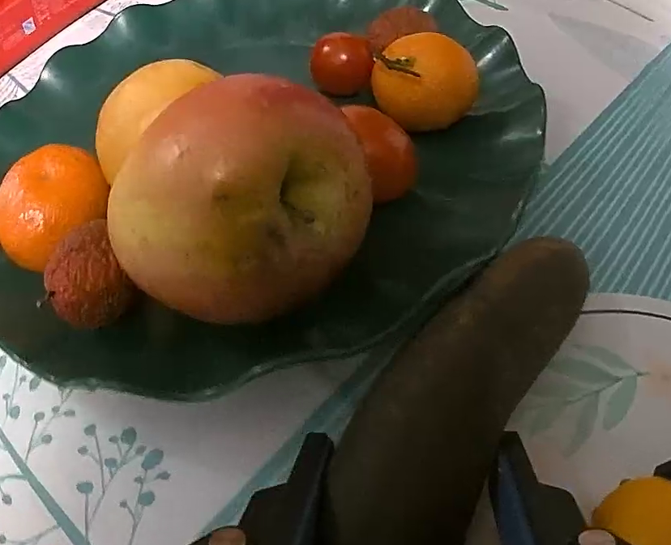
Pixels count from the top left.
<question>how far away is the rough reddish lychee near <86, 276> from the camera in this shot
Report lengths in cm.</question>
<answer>12.6 centimeters</answer>
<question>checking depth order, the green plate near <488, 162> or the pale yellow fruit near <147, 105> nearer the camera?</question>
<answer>The pale yellow fruit</answer>
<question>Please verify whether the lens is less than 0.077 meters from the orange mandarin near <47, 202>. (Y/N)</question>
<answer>N</answer>
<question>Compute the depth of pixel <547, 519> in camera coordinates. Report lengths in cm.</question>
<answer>7.7 centimeters</answer>
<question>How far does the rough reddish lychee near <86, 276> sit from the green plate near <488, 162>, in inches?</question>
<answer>5.3 inches</answer>
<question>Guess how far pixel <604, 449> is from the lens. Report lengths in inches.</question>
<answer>4.7 inches</answer>
